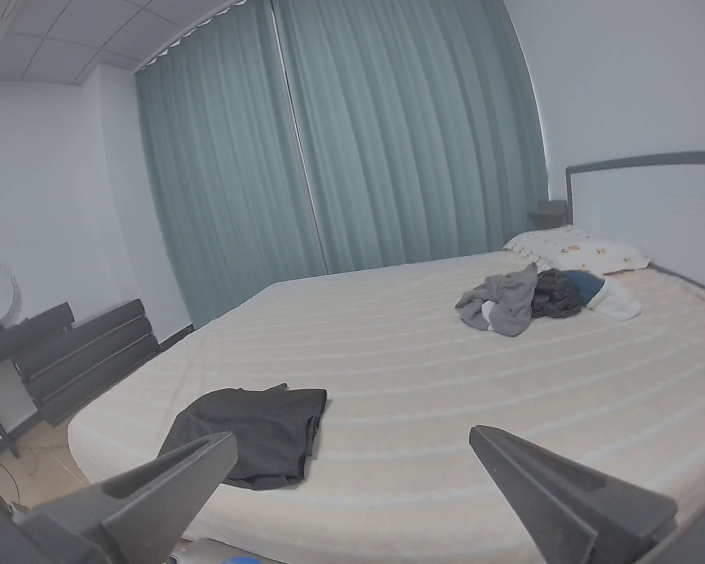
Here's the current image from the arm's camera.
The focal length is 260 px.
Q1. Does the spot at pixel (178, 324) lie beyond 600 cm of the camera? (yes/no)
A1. no

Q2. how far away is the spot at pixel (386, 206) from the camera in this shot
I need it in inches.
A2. 71.4 in

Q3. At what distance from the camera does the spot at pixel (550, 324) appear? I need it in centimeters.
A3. 56.8 cm

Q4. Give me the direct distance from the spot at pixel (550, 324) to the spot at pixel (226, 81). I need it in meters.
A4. 2.623 m

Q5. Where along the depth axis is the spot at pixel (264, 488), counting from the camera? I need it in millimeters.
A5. 295 mm

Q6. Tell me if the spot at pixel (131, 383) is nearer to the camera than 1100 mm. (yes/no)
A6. yes

